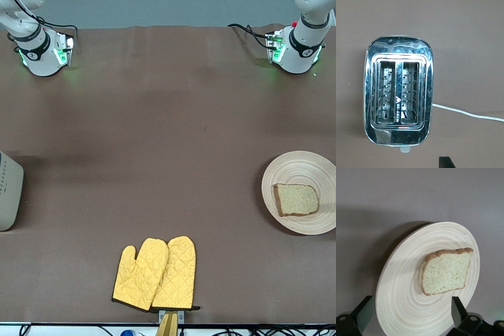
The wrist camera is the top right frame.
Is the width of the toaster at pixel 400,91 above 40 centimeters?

no

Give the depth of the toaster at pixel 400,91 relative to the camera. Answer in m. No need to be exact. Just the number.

0.48

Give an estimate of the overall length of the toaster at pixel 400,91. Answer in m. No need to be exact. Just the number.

0.24

